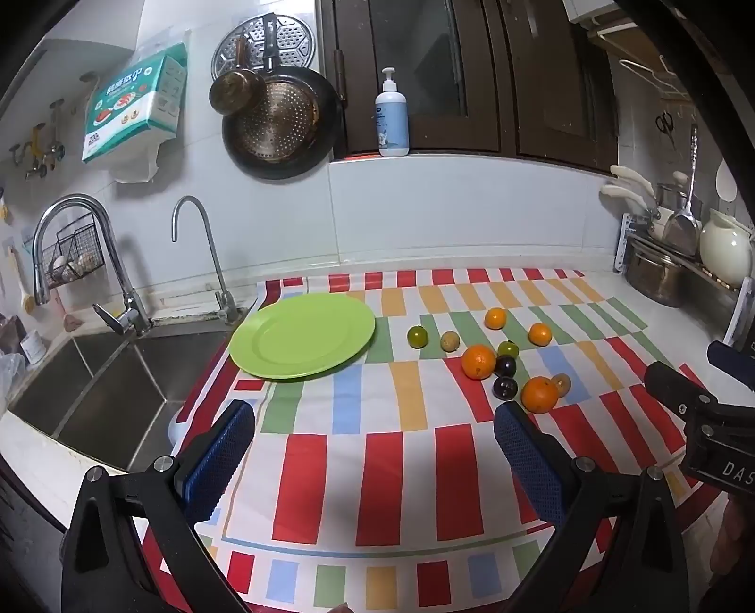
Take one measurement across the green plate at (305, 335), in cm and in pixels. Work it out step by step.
True size ~ 21.8 cm
Opposite edges: (229, 353), (374, 319)
Size in the image = sqrt((374 - 229)**2 + (353 - 319)**2) = 149 px
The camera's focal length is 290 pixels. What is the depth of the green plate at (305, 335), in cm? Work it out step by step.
Distance from the camera = focal length * true size / size in the image = 290 * 21.8 / 149 = 42.4 cm
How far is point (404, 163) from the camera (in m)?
0.482
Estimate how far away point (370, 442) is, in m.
0.263
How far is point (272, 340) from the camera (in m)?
0.422
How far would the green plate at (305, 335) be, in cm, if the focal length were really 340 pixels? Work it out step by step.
Distance from the camera = focal length * true size / size in the image = 340 * 21.8 / 149 = 49.7 cm
